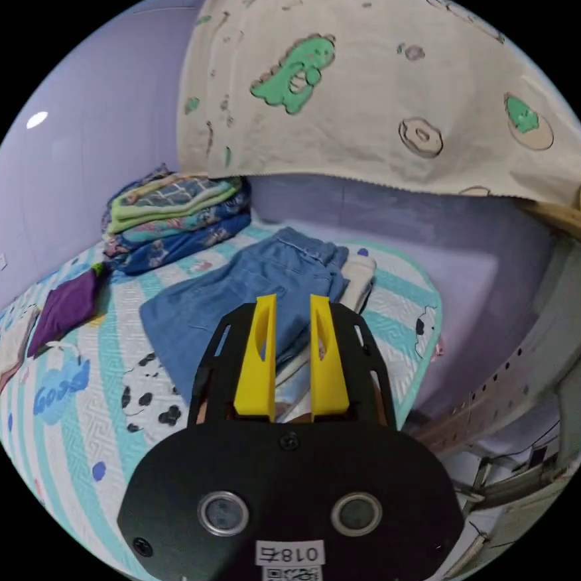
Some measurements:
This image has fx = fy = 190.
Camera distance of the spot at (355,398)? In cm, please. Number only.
6.0
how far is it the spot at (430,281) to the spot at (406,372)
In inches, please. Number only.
13.0
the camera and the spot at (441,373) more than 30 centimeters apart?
Yes
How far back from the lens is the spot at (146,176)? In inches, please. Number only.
42.9
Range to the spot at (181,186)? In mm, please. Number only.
782
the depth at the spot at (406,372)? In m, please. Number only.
0.310
